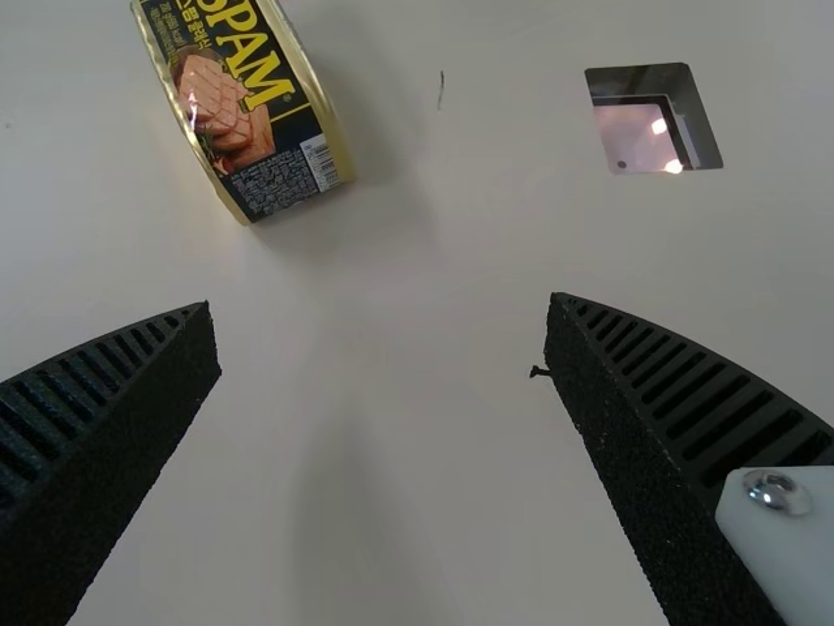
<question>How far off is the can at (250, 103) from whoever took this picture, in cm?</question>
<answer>17.7 centimetres.</answer>
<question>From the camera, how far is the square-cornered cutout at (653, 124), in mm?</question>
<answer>231 millimetres.</answer>
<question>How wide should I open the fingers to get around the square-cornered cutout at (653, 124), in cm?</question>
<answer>5.1 centimetres.</answer>
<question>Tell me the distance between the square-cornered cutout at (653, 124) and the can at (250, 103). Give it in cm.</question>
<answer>17.5 centimetres.</answer>
